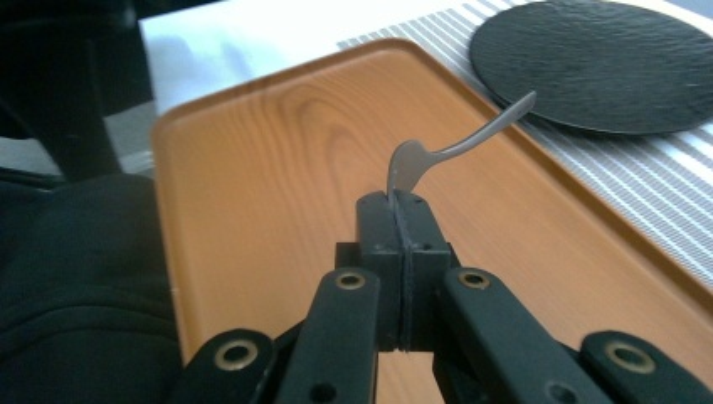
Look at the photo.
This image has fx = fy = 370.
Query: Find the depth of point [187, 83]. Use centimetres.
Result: 37.6 centimetres
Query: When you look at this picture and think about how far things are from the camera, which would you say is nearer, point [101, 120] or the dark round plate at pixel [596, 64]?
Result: the dark round plate at pixel [596, 64]
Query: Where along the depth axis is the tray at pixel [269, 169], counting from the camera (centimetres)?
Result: 28.7 centimetres
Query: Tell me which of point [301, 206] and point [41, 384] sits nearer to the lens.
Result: point [41, 384]
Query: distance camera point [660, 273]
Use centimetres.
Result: 20.7 centimetres
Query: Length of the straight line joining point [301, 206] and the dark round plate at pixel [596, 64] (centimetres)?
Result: 29.0 centimetres
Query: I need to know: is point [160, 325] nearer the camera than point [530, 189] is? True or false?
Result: true
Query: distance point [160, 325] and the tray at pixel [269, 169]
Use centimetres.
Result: 13.2 centimetres
